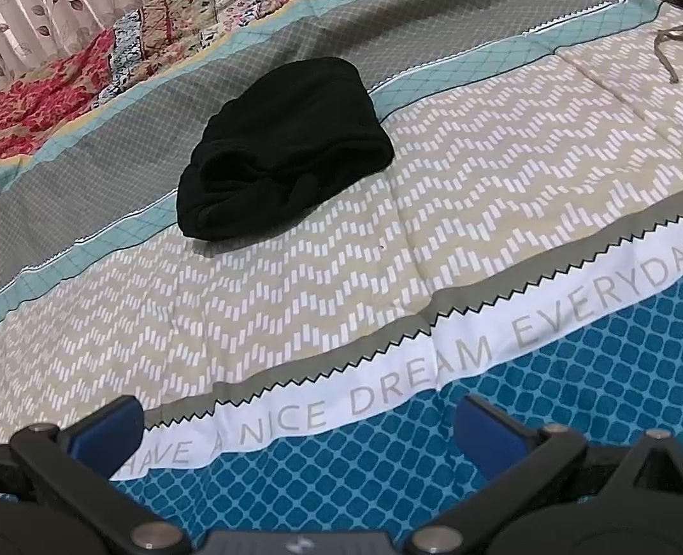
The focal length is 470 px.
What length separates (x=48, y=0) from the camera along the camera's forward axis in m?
1.006

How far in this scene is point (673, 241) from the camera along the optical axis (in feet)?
0.738

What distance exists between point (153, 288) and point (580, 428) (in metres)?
0.377

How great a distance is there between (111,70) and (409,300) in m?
0.960

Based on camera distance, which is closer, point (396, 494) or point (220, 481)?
point (396, 494)

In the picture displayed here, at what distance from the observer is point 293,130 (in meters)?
0.425

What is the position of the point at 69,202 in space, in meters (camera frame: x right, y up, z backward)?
(-0.440, 0.125, -0.676)

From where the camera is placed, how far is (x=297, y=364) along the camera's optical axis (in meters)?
0.296

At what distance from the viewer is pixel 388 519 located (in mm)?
200

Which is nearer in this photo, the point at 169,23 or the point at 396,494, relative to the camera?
the point at 396,494

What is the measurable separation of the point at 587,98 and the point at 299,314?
307 mm

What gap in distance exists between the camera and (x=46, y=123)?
880 millimetres

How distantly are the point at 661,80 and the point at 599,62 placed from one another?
0.076 metres

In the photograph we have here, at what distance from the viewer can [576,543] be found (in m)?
0.051

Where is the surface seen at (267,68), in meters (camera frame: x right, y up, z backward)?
(-0.101, 0.300, -0.630)

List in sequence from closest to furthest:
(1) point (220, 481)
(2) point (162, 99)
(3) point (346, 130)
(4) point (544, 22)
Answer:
1. (1) point (220, 481)
2. (3) point (346, 130)
3. (4) point (544, 22)
4. (2) point (162, 99)

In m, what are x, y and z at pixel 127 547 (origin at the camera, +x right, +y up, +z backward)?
(-0.027, -0.036, -0.050)

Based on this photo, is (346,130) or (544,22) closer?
(346,130)

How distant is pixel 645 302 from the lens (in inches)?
8.38

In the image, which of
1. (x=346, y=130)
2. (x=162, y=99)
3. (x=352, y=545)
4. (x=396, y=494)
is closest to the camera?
(x=352, y=545)

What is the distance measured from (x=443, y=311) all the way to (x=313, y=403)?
0.091 meters

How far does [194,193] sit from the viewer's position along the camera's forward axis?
0.431 meters

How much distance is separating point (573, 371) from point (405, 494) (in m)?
0.100
